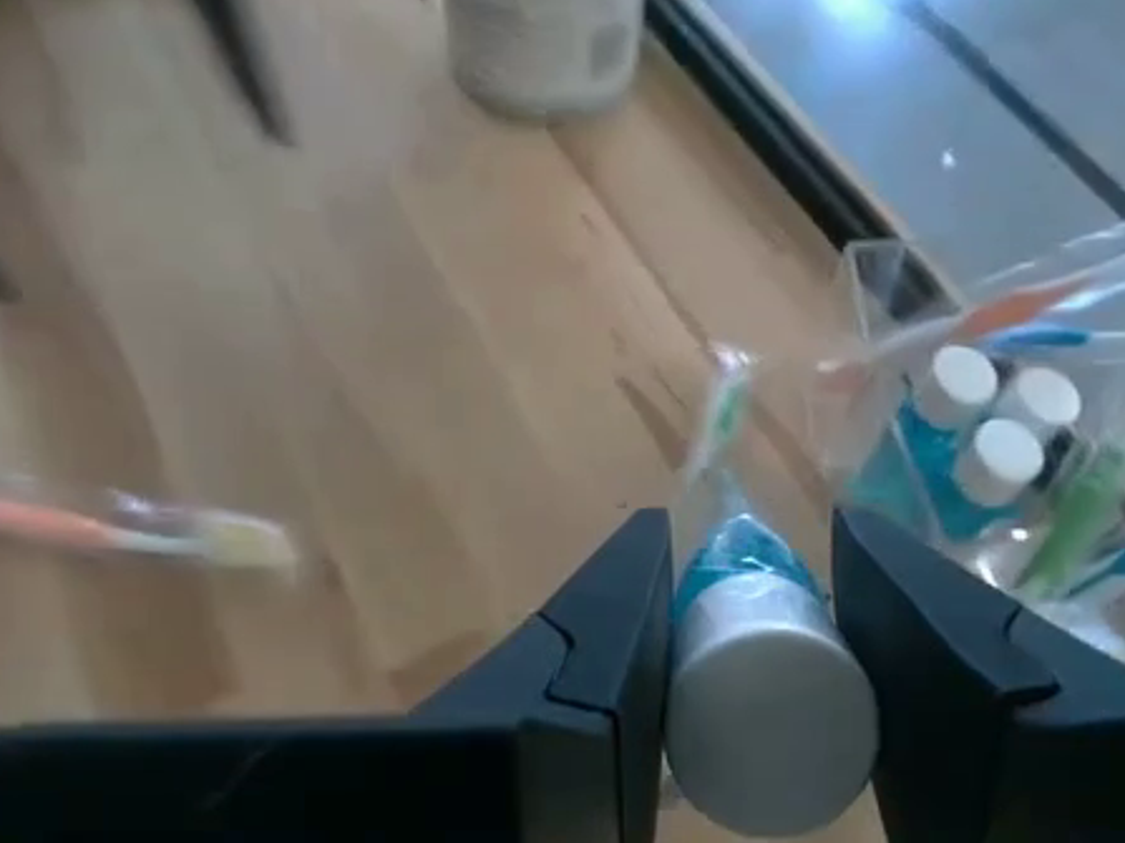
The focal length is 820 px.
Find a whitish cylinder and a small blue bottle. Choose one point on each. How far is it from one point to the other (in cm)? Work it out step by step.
Whitish cylinder: pixel (544, 21), depth ≈ 38.6 cm
Small blue bottle: pixel (756, 637), depth ≈ 8.0 cm
Offset across the image ≈ 21.4 cm
Depth offset = 38.6 - 8.0 = 30.6 cm
Distance = √(offset across the image² + depth offset²) = √(21.4² + 30.6²) = 37.3 cm
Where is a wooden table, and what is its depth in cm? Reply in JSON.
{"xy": [366, 373], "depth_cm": 35.1}
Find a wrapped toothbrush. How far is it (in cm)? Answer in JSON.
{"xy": [76, 522], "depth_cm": 30.0}
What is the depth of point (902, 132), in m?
1.76
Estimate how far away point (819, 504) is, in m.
0.35
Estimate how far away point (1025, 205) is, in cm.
169.6
